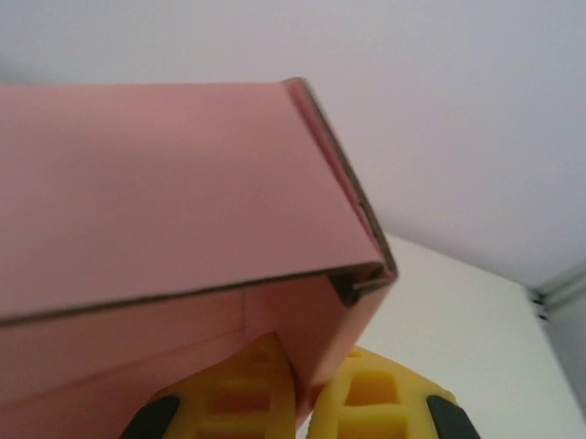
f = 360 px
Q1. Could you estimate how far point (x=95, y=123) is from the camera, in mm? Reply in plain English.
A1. 56 mm from the camera.

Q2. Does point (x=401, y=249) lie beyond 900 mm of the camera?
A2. No

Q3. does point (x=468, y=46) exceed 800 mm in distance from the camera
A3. No

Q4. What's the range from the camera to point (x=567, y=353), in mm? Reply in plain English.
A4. 536 mm or so.

